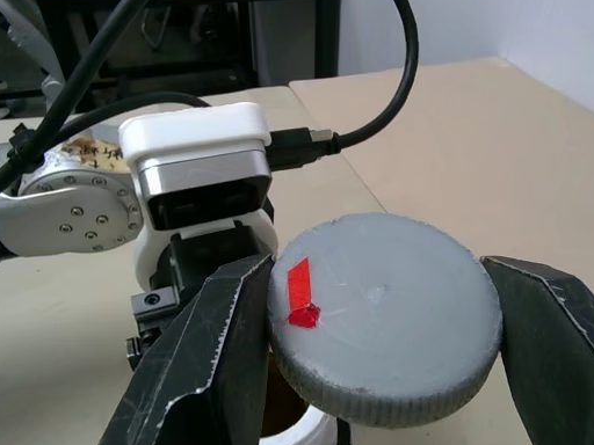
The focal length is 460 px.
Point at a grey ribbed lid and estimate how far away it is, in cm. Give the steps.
Location: (399, 351)
Edge pixels: (269, 320), (500, 320)
Size in the image = 500 − 269 = 231 px
Physical size ≈ 4.4 cm
Depth = focal length × physical size ÷ size in the image = 460 × 4.4 ÷ 231 = 8.8 cm
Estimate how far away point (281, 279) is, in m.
0.093
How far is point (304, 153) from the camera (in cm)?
18.1
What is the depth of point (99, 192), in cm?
22.6
